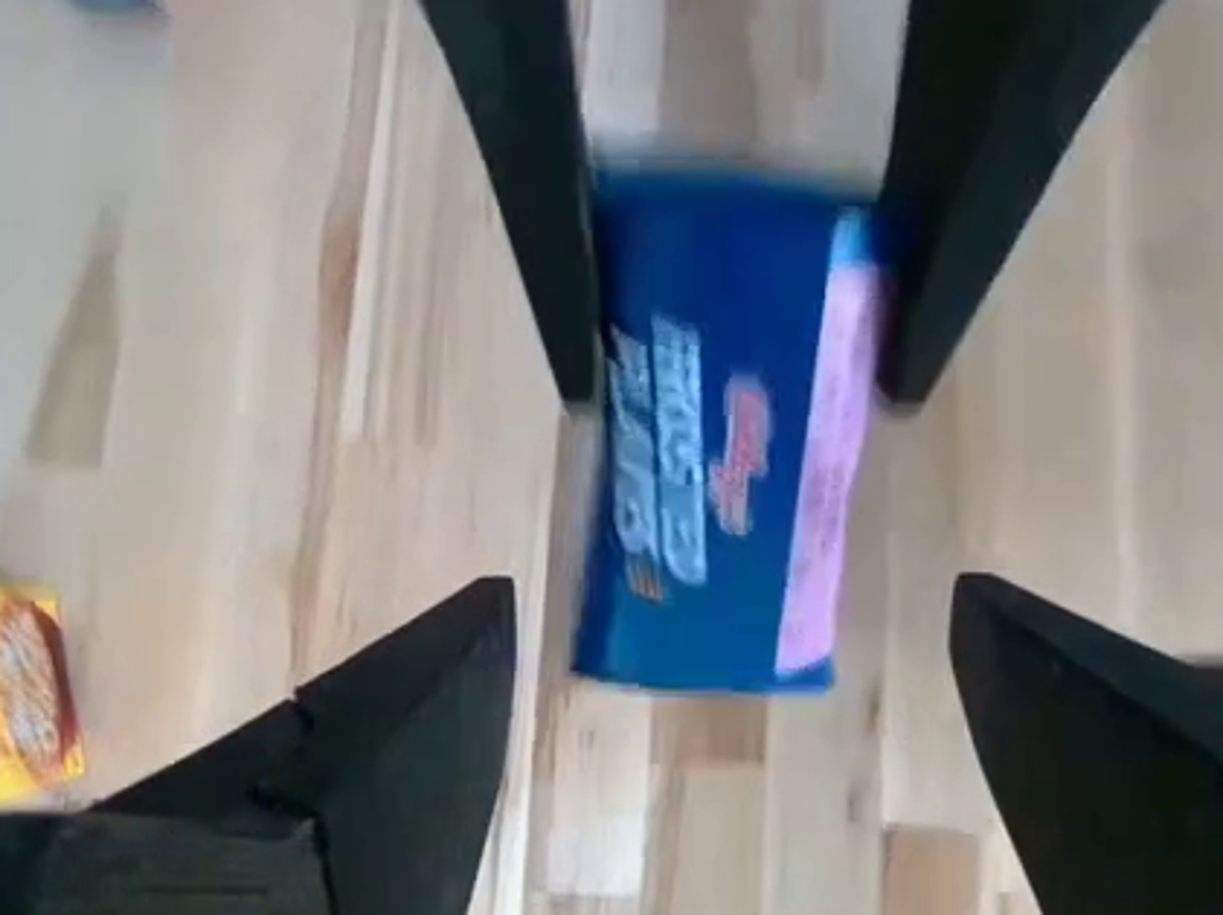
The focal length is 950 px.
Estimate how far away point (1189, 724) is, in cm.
6.9
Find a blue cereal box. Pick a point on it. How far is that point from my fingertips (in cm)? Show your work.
Where the fingertips would meet: at (751, 612), depth ≈ 10.9 cm
Blue cereal box: at (739, 259), depth ≈ 10.8 cm
Ahead = object depth - fingertip depth = 10.8 - 10.9 = -0.1 cm
Right of the fingertips ≈ -0.1 cm
Down from the fingertips ≈ -4.0 cm
Total distance = √(ahead² + right² + down²) = √((-0.1)² + (-0.1)² + (-4.0)²) = 4.0 cm
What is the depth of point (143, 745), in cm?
35.8
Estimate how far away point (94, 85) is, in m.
0.402
